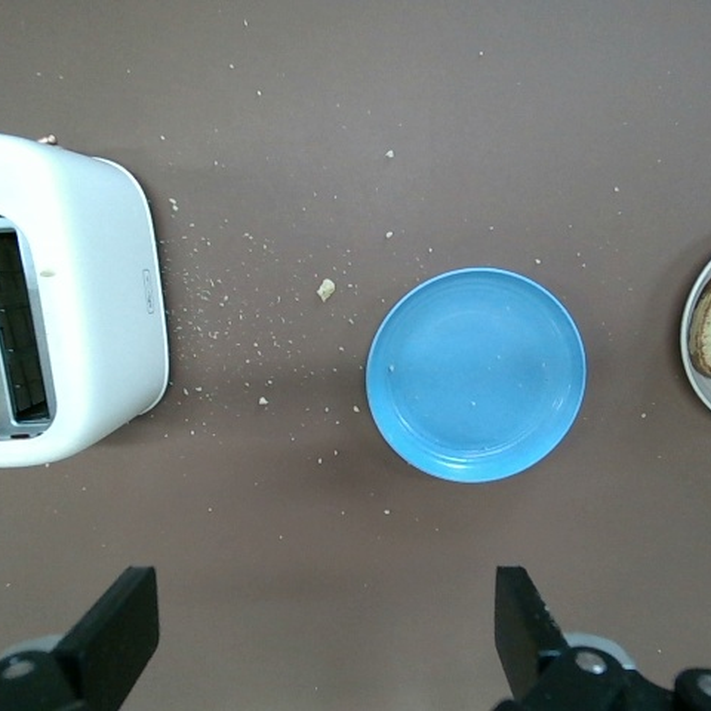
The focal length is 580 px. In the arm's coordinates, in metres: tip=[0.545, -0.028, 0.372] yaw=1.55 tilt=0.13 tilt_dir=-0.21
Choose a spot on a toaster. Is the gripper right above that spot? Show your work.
Toaster: at (45, 225)
Where the gripper would land: (363, 340)
Offset right in the image ≈ -0.194 m
Offset up in the image ≈ 0.106 m
Image right, in the arm's axes = (cos(yaw), sin(yaw)) = (cos(1.55), sin(1.55)) = (0.021, 1.000)
Image up, in the arm's axes = (-sin(yaw), cos(yaw)) = (-1.000, 0.021)
Move = offset right × image right + offset up × image up = -0.194 × (0.021, 1.000) + 0.106 × (-1.000, 0.021) = (-0.110, -0.192) m
Goal = tip + move = (0.545, -0.028) + (-0.110, -0.192) = (0.435, -0.220) m
Distance to move = √((-0.110)² + (-0.192)²) = 0.221 m
Lined up (within 0.02 m)? 0.221 ≥ 0.02, so no
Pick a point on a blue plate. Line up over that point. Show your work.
Blue plate: at (476, 366)
Where the gripper would land: (363, 340)
Offset right in the image ≈ 0.104 m
Offset up in the image ≈ -0.025 m
Image right, in the arm's axes = (cos(yaw), sin(yaw)) = (cos(1.55), sin(1.55)) = (0.021, 1.000)
Image up, in the arm's axes = (-sin(yaw), cos(yaw)) = (-1.000, 0.021)
Move = offset right × image right + offset up × image up = 0.104 × (0.021, 1.000) + (-0.025) × (-1.000, 0.021) = (0.027, 0.103) m
Goal = tip + move = (0.545, -0.028) + (0.027, 0.103) = (0.572, 0.075) m
Distance to move = √(0.027² + 0.103²) = 0.106 m
Lined up before moving (within 0.02 m)? 0.106 ≥ 0.02, so no
